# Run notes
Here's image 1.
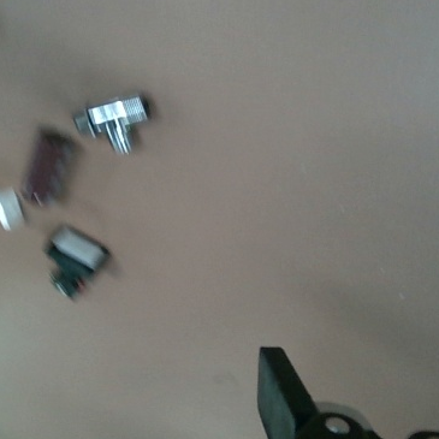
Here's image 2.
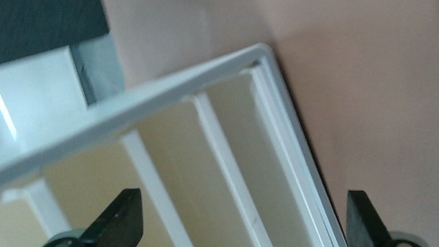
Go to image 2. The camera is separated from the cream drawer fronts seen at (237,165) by 316 mm.
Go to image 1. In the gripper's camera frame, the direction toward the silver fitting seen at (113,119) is up.
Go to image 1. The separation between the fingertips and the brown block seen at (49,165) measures 247 mm.
